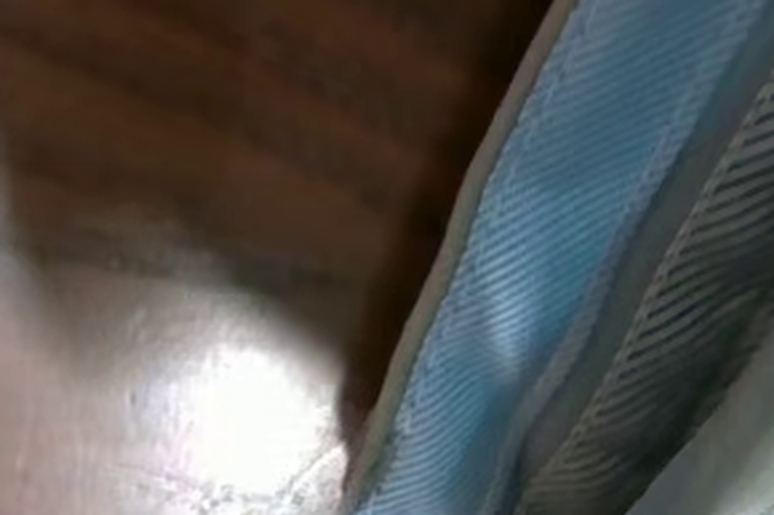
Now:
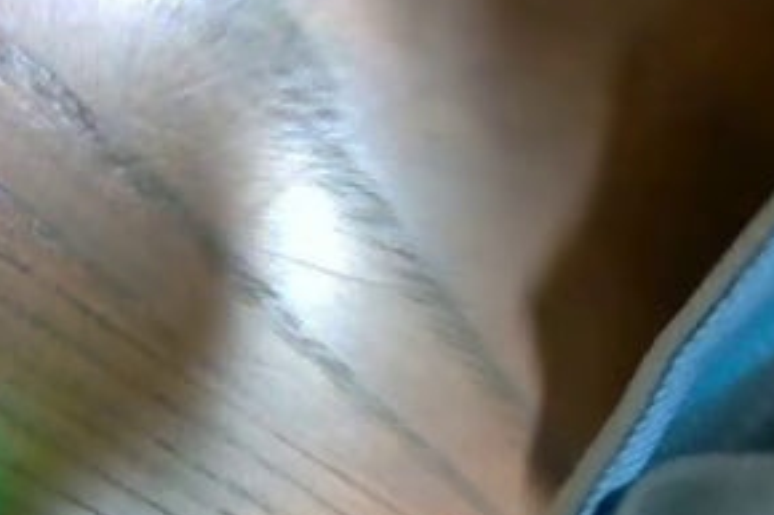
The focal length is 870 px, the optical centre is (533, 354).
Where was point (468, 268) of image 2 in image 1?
out of view
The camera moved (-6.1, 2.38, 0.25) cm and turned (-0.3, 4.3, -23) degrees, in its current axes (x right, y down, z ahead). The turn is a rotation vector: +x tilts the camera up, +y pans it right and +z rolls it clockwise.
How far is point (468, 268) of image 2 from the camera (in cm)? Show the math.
In image 1: out of view, so can't triangulate
Estimated depth ≈ 9.9 cm
